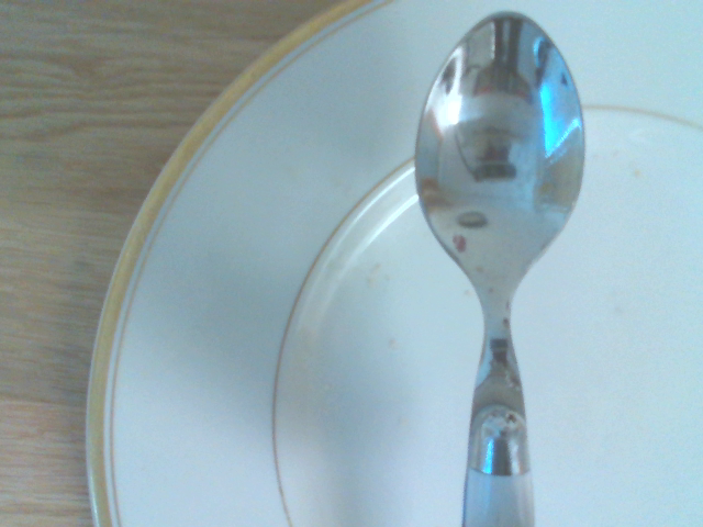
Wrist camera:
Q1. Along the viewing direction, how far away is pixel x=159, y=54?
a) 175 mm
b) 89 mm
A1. a)

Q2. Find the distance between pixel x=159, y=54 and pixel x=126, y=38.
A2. 9 mm

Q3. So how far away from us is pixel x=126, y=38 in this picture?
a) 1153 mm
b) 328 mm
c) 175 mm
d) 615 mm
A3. c)

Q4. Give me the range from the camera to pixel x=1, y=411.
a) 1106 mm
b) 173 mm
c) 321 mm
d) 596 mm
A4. b)

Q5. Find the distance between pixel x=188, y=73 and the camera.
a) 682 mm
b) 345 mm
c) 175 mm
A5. c)

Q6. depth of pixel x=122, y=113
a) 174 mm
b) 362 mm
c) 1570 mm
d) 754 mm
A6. a)

